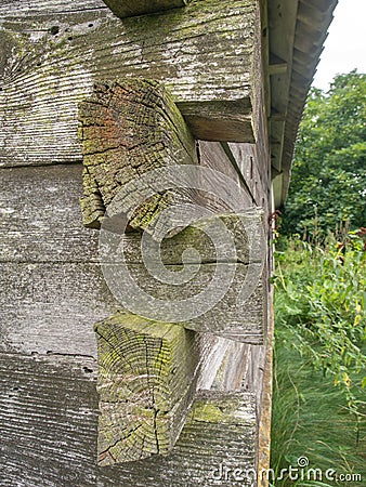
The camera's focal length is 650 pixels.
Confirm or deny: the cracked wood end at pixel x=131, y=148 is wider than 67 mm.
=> Yes
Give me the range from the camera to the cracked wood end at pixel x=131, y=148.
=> 801 mm
